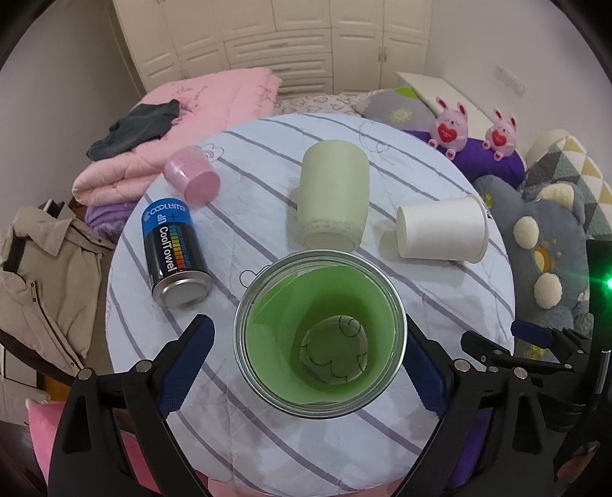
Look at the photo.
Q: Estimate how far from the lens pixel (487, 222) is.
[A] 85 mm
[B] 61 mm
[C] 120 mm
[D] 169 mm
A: [D] 169 mm
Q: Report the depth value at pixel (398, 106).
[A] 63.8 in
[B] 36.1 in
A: [B] 36.1 in
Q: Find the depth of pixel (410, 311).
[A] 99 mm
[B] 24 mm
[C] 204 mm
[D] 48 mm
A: [C] 204 mm
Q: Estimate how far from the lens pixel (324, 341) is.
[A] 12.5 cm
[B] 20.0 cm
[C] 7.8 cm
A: [B] 20.0 cm
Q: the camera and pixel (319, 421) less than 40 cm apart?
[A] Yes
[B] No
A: [A] Yes
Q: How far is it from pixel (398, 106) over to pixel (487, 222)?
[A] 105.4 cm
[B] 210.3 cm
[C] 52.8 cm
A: [A] 105.4 cm
